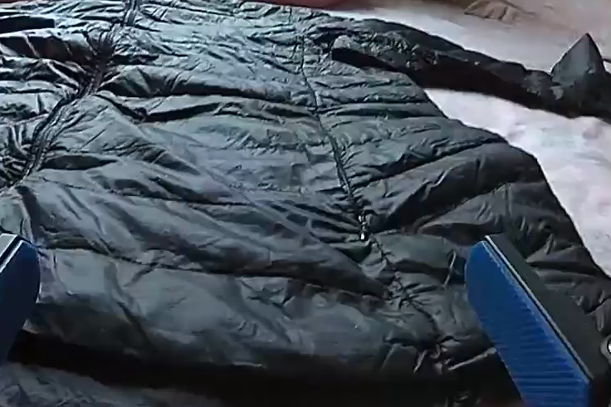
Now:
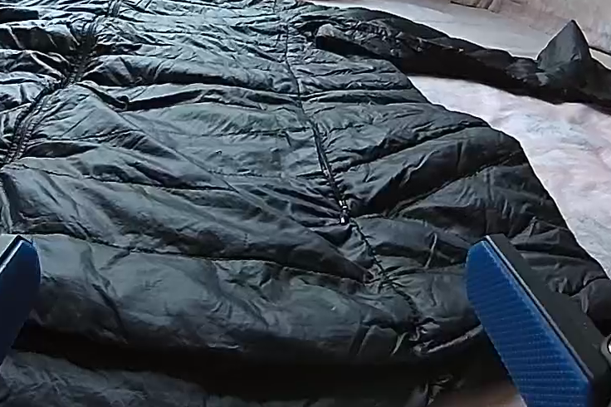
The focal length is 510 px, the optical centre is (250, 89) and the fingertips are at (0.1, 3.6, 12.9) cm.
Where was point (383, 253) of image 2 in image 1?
[402, 270]
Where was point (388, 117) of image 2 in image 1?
[405, 132]
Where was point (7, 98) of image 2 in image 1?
[25, 108]
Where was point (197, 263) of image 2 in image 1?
[220, 280]
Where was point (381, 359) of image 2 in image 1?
[402, 376]
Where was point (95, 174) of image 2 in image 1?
[116, 188]
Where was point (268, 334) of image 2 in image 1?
[292, 352]
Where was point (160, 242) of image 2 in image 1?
[183, 258]
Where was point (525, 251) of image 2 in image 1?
[541, 268]
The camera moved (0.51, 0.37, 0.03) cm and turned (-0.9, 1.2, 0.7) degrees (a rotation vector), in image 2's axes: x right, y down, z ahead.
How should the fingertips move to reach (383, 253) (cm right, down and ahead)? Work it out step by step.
Match in image 1: (402, 270)
Lens distortion: too large to triangulate
Estimated depth ≈ 19.6 cm
Right of the camera ≈ 5.4 cm
Down from the camera ≈ 6.7 cm
From the fingertips = (right, down, depth) − fingertips = (5.4, 6.7, 19.6) − (0.1, 3.6, 12.9) = (5.3, 3.1, 6.7) cm
Would closing now pinch that exact spot? no
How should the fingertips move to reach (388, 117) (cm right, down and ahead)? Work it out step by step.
Match in image 1: (405, 132)
Lens distortion: small
Without the rotation = (405, 132) rotated by (0.9, -1.2, -0.7) degrees = (394, 122)
Disparity in x = 394 − 388 = 6 px, too small to triangulate
Estimated depth ≈ 31.6 cm
Right of the camera ≈ 8.7 cm
Down from the camera ≈ 1.8 cm
From the fingertips = (right, down, depth) − fingertips = (8.7, 1.8, 31.6) − (0.1, 3.6, 12.9) = (8.6, -1.8, 18.7) cm
Would closing now pinch that exact spot? no
